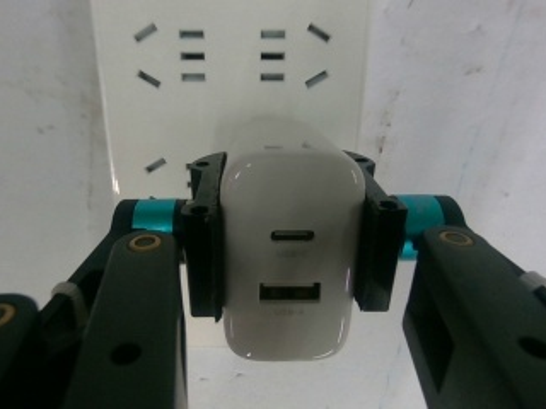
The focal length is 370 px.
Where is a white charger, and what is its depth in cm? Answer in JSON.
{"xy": [292, 256], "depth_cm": 9.0}
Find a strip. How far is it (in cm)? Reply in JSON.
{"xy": [229, 58], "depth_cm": 11.7}
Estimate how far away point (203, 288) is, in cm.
8.9
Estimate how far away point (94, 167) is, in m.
0.158
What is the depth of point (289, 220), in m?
0.087
